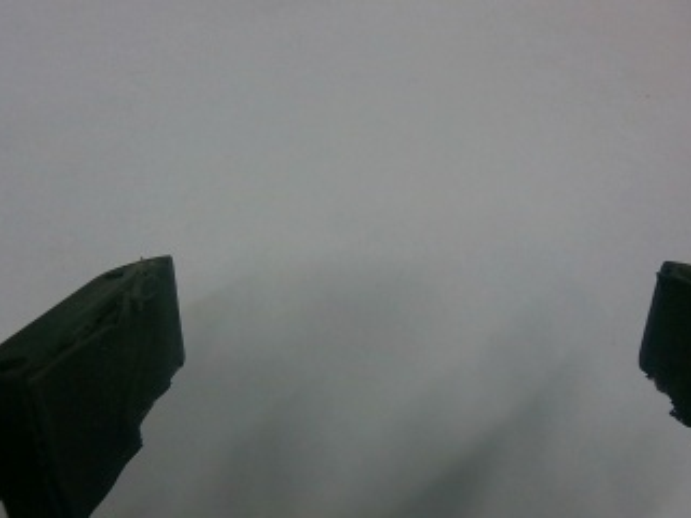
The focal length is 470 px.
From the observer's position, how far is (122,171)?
6.39 inches

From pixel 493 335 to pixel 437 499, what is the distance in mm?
49

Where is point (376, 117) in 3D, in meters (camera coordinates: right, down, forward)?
(0.013, -0.057, 0.189)

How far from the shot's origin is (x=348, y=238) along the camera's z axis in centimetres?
15.3

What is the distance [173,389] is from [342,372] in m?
0.04

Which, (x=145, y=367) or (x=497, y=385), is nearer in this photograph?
(x=145, y=367)

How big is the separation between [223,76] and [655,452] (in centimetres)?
19.9

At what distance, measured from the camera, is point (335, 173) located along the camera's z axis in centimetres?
16.9

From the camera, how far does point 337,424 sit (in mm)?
120

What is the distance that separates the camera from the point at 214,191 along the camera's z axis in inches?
6.32

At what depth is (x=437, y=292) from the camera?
0.473 ft

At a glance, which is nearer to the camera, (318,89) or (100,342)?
(100,342)

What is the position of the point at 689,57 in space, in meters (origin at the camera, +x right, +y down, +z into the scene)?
(0.181, -0.106, 0.236)

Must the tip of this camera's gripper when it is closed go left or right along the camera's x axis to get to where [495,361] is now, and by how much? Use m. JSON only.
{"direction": "right", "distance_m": 0.028}

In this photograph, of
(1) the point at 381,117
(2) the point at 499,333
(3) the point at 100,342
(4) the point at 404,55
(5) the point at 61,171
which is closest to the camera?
(3) the point at 100,342

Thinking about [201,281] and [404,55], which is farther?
[404,55]

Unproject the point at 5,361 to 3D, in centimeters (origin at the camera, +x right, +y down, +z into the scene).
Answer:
(-4.1, 1.2, 5.8)

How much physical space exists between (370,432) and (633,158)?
0.513ft

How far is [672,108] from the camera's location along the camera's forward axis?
0.21 metres

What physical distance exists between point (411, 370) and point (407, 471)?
0.03 meters

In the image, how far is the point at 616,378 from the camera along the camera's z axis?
131mm

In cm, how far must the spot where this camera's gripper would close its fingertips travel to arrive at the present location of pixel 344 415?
3.7

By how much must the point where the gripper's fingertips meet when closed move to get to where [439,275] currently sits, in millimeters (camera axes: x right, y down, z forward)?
(15, -2, 35)

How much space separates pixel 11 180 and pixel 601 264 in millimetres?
197

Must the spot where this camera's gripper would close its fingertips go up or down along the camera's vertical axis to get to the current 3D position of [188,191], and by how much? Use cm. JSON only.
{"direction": "up", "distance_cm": 3.0}

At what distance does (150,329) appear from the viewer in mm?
78

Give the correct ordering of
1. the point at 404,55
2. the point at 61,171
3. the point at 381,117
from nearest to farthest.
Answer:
the point at 61,171 → the point at 381,117 → the point at 404,55
